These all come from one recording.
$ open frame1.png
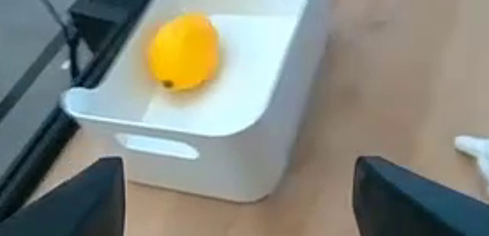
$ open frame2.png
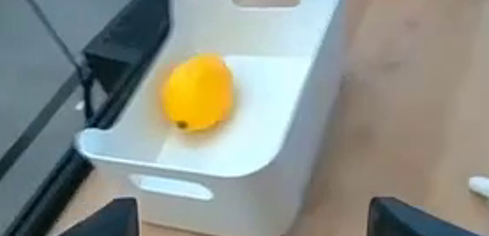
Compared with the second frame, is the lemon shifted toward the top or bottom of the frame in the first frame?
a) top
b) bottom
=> a) top
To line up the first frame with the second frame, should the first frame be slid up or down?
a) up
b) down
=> b) down
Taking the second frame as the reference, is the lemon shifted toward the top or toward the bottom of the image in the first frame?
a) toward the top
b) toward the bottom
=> a) toward the top
